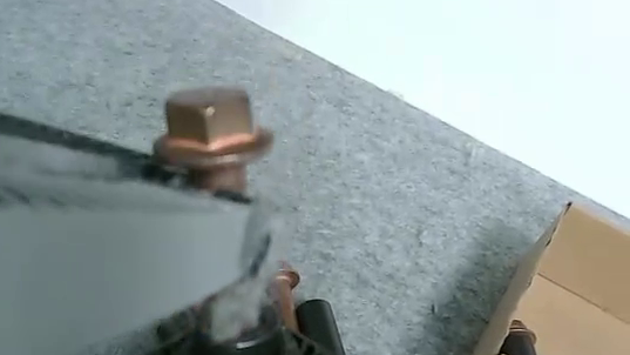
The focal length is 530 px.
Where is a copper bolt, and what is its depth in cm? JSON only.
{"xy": [211, 140], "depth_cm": 8.8}
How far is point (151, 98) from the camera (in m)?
0.369
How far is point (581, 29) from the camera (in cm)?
36.8
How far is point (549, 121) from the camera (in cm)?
40.7
